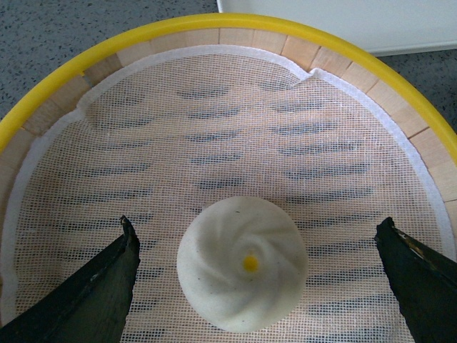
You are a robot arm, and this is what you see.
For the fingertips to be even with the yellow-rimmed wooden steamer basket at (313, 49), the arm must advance 0.077 m.
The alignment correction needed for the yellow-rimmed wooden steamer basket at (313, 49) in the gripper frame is 0.033 m right and 0.050 m up.
